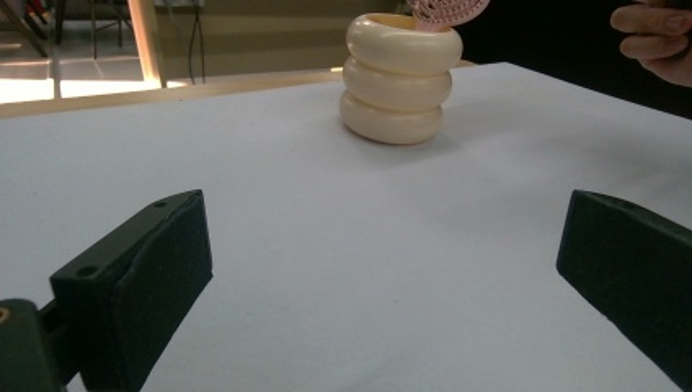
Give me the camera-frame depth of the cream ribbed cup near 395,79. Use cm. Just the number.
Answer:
29
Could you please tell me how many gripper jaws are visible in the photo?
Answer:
There are two gripper jaws visible.
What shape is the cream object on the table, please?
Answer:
Round, with stacked ring-like bulges
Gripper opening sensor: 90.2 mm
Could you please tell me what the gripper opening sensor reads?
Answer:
90.2 mm
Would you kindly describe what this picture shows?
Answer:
A dark two-jawed gripper is open over a whitish tabletop, with a cream ribbed container holding something pink near the far edge and part of a person's hand at the upper right.
